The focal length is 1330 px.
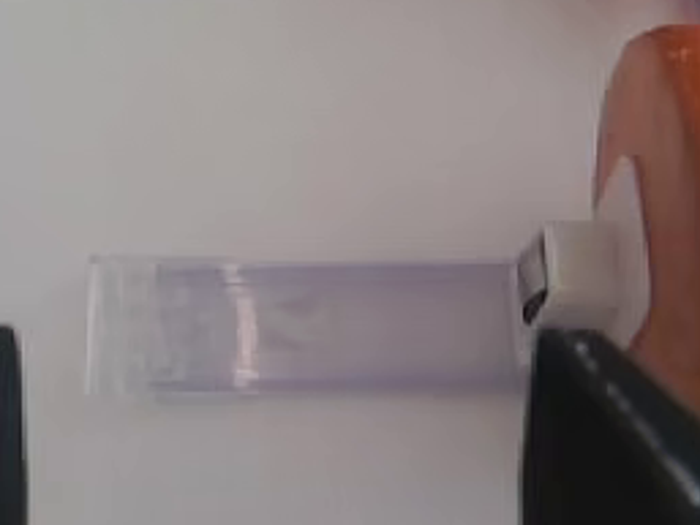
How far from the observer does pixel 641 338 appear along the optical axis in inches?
11.58

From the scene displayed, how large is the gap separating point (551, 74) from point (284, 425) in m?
0.124

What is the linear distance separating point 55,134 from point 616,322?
0.517ft

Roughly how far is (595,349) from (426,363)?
0.227 metres

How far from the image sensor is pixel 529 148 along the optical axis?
0.366 meters

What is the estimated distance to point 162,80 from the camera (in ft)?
1.212

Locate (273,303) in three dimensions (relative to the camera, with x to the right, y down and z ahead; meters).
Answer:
(-0.020, 0.010, 0.346)

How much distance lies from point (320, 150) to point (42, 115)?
0.256 feet

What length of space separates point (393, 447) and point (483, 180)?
76 millimetres

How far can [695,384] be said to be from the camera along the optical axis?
26.6 cm

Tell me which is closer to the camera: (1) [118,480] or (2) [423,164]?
(1) [118,480]

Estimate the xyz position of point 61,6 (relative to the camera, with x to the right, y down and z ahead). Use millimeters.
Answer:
(-84, -74, 377)

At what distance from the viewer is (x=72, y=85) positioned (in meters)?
0.368

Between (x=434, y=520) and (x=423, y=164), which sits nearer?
(x=434, y=520)

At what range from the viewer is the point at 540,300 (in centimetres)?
31.2

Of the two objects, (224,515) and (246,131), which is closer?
(224,515)

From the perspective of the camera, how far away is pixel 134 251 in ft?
1.147

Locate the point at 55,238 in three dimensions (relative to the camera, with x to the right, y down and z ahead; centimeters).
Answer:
(-7.8, -0.6, 35.1)

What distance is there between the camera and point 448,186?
0.360 m

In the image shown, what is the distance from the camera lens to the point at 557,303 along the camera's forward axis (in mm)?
308

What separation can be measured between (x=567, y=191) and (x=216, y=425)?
11.1cm
